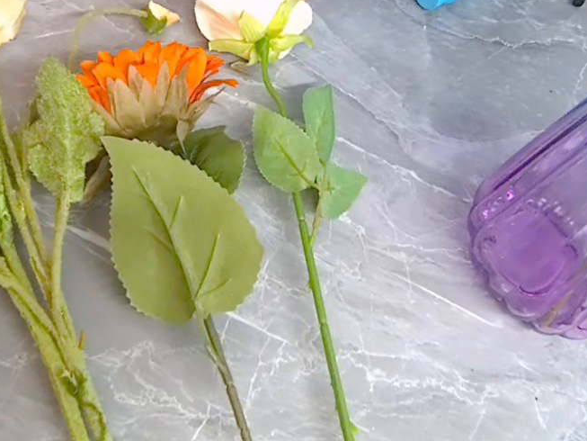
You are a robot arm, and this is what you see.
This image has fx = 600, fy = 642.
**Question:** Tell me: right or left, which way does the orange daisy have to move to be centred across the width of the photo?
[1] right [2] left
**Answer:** [1] right

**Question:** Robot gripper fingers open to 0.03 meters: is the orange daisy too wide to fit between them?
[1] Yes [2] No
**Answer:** [1] Yes

